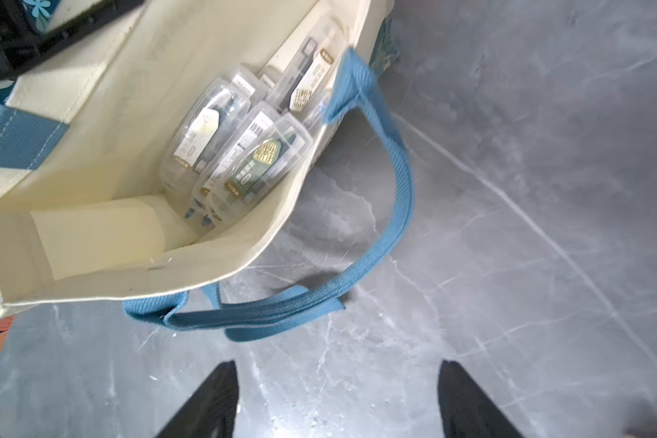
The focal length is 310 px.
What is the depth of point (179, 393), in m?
0.36
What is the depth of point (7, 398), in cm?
48.6
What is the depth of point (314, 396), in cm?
30.1
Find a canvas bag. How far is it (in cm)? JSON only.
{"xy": [64, 206], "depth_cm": 25.9}
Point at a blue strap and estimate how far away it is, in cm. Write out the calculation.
Location: (14, 140)
Edge pixels: (7, 168), (23, 111)
Size in pixels = √((23 − 7)² + (168 − 111)²) = 59 px
Actual size ≈ 3.8 cm
Distance from the camera = focal length × actual size / size in pixels = 310 × 3.8 / 59 = 20.0 cm
